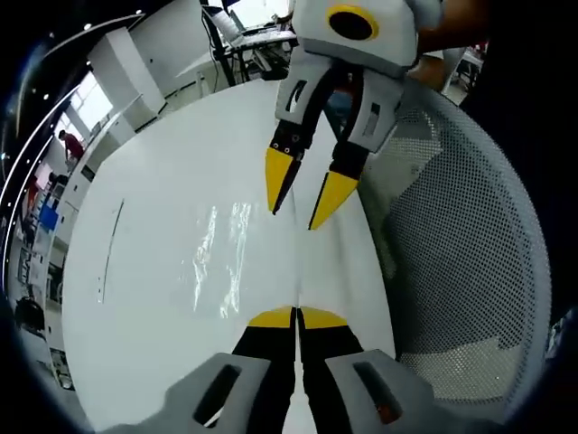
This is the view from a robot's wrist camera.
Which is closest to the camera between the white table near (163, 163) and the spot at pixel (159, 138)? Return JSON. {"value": "white table near (163, 163)"}
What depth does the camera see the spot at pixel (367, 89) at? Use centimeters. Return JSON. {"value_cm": 10.4}
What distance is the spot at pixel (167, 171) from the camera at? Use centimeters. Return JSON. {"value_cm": 39.0}
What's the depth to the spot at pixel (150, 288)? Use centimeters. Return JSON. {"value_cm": 25.1}
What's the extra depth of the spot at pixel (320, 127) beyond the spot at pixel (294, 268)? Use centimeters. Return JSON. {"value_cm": 11.9}
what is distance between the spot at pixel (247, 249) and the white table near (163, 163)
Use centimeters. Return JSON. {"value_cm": 38.5}
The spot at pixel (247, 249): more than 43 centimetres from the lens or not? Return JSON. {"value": false}
